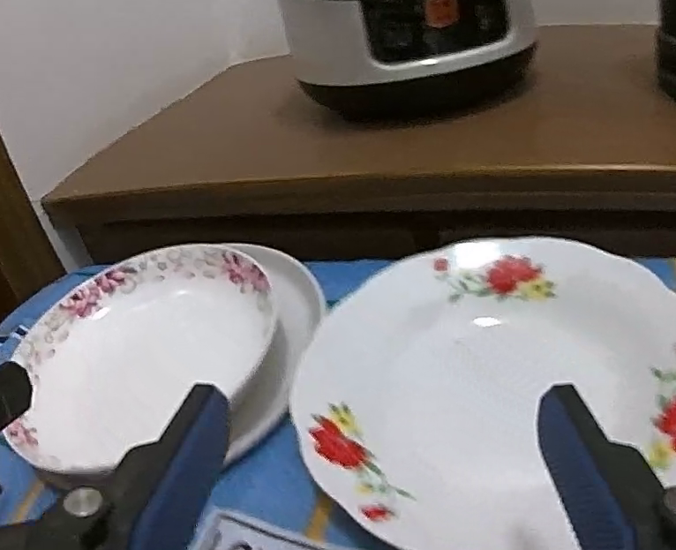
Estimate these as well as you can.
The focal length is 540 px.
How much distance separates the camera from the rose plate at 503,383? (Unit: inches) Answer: 9.2 in.
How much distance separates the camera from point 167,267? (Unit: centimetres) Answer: 34.4 cm.
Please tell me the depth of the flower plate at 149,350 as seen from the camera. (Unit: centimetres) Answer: 31.6 cm.
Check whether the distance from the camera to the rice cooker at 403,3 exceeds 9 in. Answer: Yes.
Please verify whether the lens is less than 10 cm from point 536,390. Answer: No.
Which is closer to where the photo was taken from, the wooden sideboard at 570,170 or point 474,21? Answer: The wooden sideboard at 570,170.
